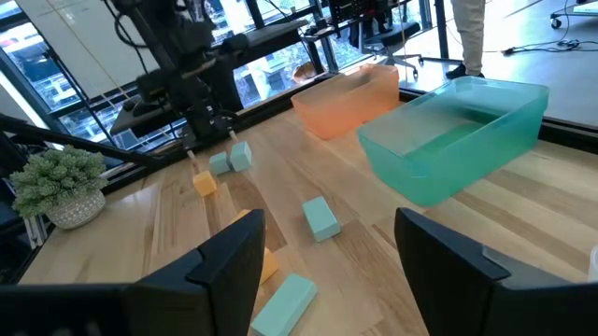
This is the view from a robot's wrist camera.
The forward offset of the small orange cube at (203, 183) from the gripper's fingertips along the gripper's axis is 37.9 cm.
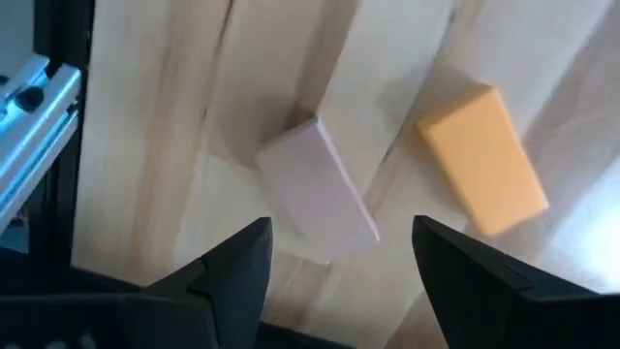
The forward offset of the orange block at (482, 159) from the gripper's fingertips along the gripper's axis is 3.0 cm.
